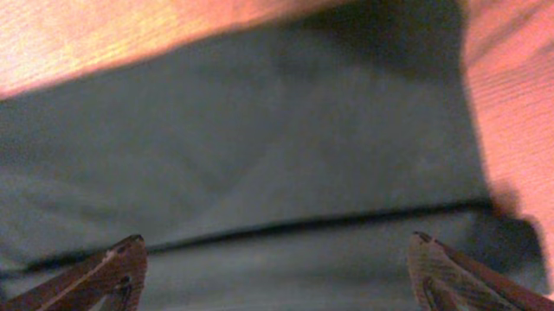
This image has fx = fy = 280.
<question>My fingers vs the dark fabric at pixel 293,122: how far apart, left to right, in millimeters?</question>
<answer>Right: 13 millimeters</answer>
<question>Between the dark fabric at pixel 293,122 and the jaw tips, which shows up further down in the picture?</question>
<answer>The jaw tips</answer>
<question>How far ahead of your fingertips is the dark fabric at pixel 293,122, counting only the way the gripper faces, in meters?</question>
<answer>0.129 meters</answer>
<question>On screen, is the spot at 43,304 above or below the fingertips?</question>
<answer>Below</answer>
